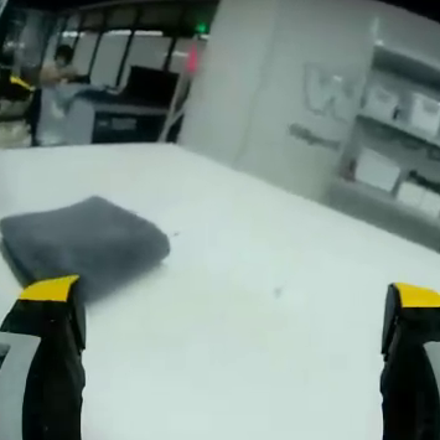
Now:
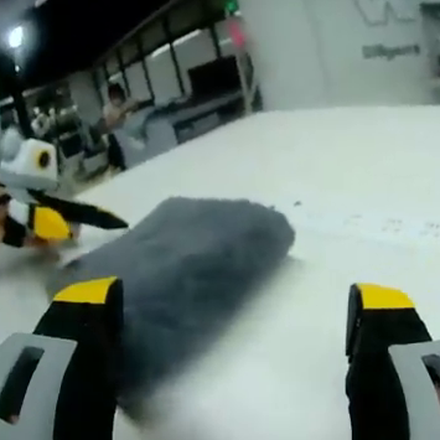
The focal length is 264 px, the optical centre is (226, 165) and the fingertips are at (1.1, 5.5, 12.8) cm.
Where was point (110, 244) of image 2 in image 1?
[40, 215]
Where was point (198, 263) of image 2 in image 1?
[101, 252]
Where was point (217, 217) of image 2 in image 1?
[129, 225]
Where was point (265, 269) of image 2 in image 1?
[141, 268]
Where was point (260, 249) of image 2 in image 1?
[144, 255]
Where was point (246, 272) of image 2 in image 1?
[129, 265]
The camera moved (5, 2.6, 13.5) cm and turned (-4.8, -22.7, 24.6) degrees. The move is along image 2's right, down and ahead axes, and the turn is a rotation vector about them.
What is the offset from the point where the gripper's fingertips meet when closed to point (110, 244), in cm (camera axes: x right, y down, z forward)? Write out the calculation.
Same point in image 1: (40, 215)
Lens distortion: too large to triangulate
Estimated depth ≈ 24.0 cm
Right of the camera ≈ -11.7 cm
Down from the camera ≈ 8.0 cm
From the fingertips = (right, down, depth) − fingertips = (-11.7, 8.0, 24.0) − (1.1, 5.5, 12.8) = (-12.8, 2.5, 11.2) cm
Between the fingers? no
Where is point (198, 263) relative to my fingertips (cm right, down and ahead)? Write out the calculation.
Same point in image 1: (101, 252)
Lens distortion: too large to triangulate
Estimated depth ≈ 17.2 cm
Right of the camera ≈ -1.9 cm
Down from the camera ≈ 6.7 cm
From the fingertips = (right, down, depth) − fingertips = (-1.9, 6.7, 17.2) − (1.1, 5.5, 12.8) = (-3.0, 1.2, 4.4) cm
Between the fingers? no
